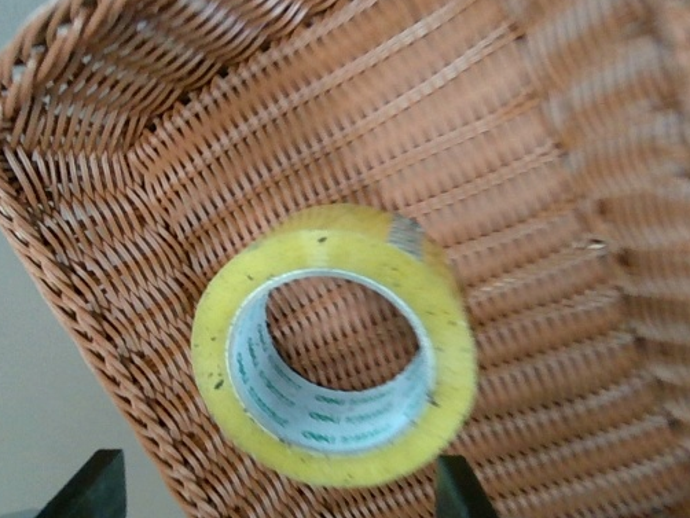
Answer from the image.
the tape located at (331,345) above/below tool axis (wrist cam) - up: 2 cm
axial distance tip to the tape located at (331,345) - 10 cm
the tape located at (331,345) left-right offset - right: 2 cm
